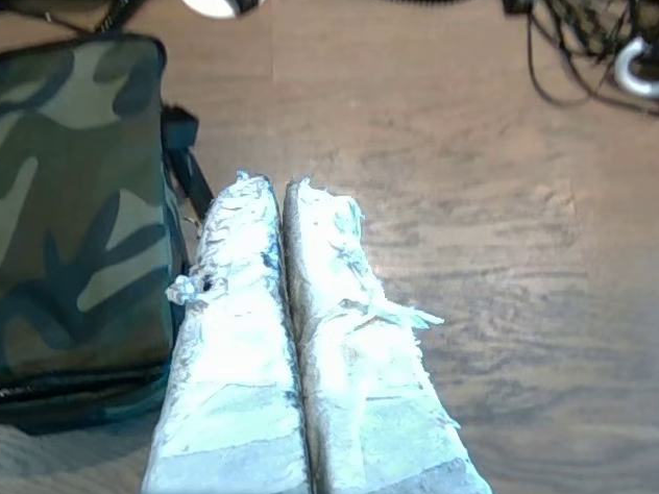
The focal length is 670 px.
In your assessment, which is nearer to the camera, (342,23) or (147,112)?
(147,112)

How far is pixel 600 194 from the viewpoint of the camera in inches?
29.08

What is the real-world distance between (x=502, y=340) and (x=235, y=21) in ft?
1.47

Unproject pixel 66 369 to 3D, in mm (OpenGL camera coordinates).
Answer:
(-196, -91, -477)

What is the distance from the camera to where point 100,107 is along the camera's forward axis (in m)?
0.53

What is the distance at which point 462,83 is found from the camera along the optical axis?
76.3 cm

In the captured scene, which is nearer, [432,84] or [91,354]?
[91,354]

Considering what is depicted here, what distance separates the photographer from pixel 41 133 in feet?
1.70

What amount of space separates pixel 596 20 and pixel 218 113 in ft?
1.42

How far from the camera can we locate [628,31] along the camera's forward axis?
0.80m

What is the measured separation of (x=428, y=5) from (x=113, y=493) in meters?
0.62

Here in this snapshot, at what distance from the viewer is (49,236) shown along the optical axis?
1.624ft

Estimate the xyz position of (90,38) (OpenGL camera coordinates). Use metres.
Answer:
(-0.208, 0.181, -0.557)

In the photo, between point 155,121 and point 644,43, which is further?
point 644,43

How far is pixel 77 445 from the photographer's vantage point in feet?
1.98

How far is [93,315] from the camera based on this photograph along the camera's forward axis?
1.584 feet

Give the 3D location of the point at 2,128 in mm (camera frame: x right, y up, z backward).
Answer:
(-269, 98, -518)

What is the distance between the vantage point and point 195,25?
0.75m

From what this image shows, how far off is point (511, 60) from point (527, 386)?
35.3 centimetres

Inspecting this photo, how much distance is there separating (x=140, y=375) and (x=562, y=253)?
0.44 m

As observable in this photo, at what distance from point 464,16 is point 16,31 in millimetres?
512
